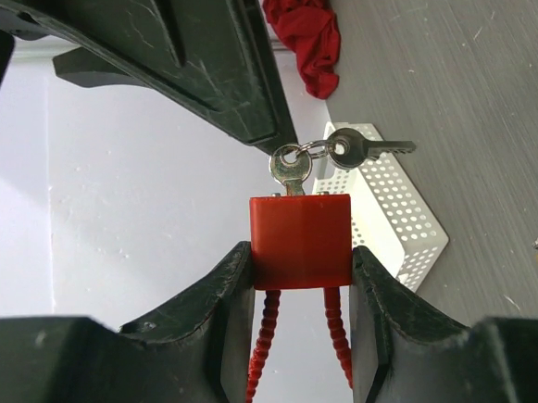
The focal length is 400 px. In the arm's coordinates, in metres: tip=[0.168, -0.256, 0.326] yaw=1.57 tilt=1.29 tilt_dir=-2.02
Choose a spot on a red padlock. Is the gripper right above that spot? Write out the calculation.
Red padlock: at (299, 241)
Where the gripper would land: right of the picture
Error right in the picture: about 0.016 m, ignoring height (the point only appears left of the landing spot because of the viewpoint)
Error up in the picture: about 0.016 m
Picture right, in the arm's axes = (cos(yaw), sin(yaw)) = (cos(1.57), sin(1.57)) = (0.001, 1.000)
Picture up, in the arm's axes = (-sin(yaw), cos(yaw)) = (-1.000, 0.001)
Move = error right * picture right + error up * picture up = 0.016 * (0.001, 1.000) + 0.016 * (-1.000, 0.001) = (-0.016, 0.016) m
Goal = tip + move = (0.168, -0.256) + (-0.016, 0.016) = (0.152, -0.240) m
Distance to move = sqrt((-0.016)^2 + 0.016^2) = 0.023 m
Lined up (within 0.02 m)? 0.023 >= 0.02, so no
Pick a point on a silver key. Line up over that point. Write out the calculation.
Silver key: at (290, 168)
Where the gripper would land: right of the picture
Error right in the picture: about 0.000 m
Error up in the picture: about 0.035 m
Picture right, in the arm's axes = (cos(yaw), sin(yaw)) = (cos(1.57), sin(1.57)) = (0.001, 1.000)
Picture up, in the arm's axes = (-sin(yaw), cos(yaw)) = (-1.000, 0.001)
Move = error right * picture right + error up * picture up = 0.000 * (0.001, 1.000) + 0.035 * (-1.000, 0.001) = (-0.035, 0.000) m
Goal = tip + move = (0.168, -0.256) + (-0.035, 0.000) = (0.133, -0.256) m
Distance to move = sqrt((-0.035)^2 + 0.000^2) = 0.035 m
Lined up already (within 0.02 m)? 0.035 >= 0.02, so no
